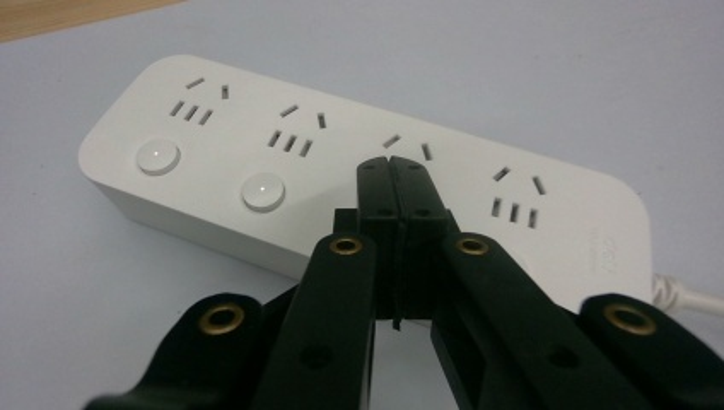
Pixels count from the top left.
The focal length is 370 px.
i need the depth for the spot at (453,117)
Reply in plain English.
I'd say 19.0cm.
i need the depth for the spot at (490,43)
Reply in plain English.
I'd say 21.8cm.
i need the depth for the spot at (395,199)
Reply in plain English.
I'd say 9.0cm.
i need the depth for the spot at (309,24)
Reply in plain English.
I'd say 22.2cm.
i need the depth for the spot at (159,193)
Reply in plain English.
I'd say 12.7cm.
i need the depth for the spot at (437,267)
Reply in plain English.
I'd say 8.0cm.
